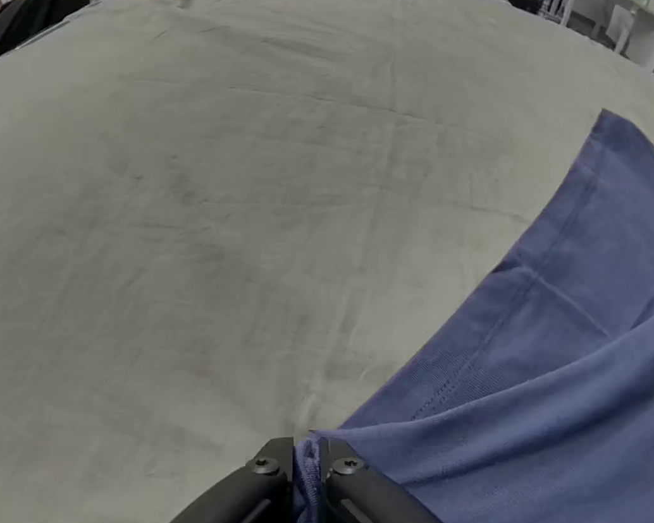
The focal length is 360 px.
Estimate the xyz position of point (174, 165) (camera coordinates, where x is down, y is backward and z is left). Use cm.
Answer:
(-5.6, -18.9, 8.6)

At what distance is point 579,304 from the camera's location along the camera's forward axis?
0.485ft

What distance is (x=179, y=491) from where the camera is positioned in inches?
3.74

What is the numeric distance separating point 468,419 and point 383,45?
1.151ft

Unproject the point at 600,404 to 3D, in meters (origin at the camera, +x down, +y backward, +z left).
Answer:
(0.057, -0.115, -0.116)

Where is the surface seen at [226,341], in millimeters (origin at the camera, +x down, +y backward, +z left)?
(30, -129, 38)

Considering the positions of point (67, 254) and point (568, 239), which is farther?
point (568, 239)

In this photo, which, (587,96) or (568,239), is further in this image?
(587,96)

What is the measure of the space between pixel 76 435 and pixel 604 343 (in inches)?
8.91

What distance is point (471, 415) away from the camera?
0.115 meters

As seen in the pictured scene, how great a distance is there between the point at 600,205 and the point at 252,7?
18.44 inches

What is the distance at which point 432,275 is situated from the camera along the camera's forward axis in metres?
0.155

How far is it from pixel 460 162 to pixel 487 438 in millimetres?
159

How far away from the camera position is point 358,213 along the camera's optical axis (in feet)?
0.569

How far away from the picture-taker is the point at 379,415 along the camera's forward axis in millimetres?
115

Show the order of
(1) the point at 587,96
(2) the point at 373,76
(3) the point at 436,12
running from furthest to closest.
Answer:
(3) the point at 436,12 > (1) the point at 587,96 > (2) the point at 373,76

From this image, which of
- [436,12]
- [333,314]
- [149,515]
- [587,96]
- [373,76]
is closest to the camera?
[149,515]

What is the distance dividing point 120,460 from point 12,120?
0.331 metres

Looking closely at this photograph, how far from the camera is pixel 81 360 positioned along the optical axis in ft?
0.385

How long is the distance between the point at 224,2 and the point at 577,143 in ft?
1.613

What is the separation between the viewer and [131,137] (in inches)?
8.14

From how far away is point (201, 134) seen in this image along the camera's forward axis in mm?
208
